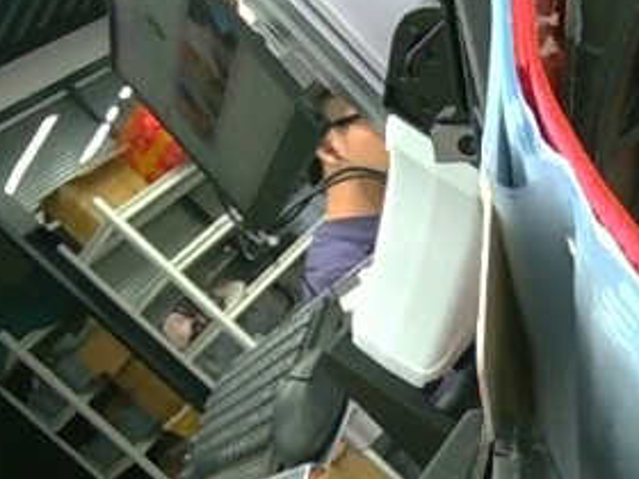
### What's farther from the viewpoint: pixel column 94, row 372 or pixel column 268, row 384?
Looking at pixel column 94, row 372 and pixel column 268, row 384, the one further back is pixel column 94, row 372.

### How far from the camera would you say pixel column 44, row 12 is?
Measured from the camera, pixel column 44, row 12 is 4.82 m away.

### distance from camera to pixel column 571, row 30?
Pixel column 571, row 30 sits 0.19 m from the camera.

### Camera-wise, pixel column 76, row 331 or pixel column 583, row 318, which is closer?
Of pixel column 583, row 318 and pixel column 76, row 331, the one nearer the lens is pixel column 583, row 318.

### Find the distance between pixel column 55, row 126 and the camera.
Pixel column 55, row 126 sits 4.78 m from the camera.

